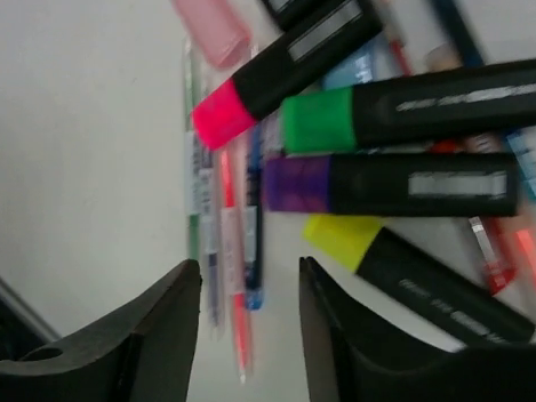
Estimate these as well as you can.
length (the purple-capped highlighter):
10.3 centimetres
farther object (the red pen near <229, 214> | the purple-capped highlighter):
the red pen
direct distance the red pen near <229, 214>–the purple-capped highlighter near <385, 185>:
9.8 centimetres
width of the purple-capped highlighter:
2.5 centimetres
